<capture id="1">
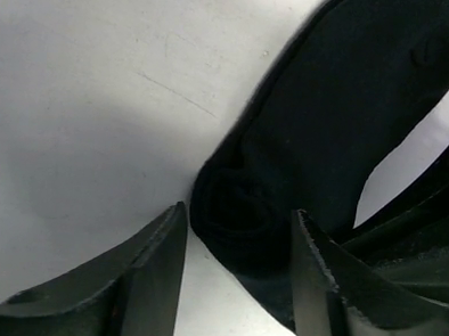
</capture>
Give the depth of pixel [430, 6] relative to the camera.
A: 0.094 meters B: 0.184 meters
B
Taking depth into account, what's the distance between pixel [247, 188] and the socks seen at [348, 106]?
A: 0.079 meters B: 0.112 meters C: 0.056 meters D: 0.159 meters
C
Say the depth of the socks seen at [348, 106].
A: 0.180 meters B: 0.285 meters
A
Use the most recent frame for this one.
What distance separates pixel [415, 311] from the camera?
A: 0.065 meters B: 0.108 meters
A
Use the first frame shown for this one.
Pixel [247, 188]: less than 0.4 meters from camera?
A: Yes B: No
A
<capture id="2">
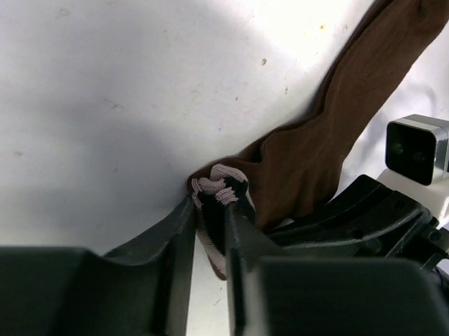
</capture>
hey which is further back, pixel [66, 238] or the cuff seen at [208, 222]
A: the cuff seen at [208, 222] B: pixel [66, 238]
A
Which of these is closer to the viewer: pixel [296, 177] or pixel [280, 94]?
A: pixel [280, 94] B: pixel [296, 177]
A
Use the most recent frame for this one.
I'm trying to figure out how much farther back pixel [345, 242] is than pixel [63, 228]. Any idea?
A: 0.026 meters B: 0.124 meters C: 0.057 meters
C
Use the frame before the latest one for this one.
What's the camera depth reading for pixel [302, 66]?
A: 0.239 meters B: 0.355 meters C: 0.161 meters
C
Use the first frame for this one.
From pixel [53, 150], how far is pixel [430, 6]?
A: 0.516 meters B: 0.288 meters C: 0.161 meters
C
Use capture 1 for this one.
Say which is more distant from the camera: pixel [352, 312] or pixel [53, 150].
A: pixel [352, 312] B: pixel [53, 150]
B
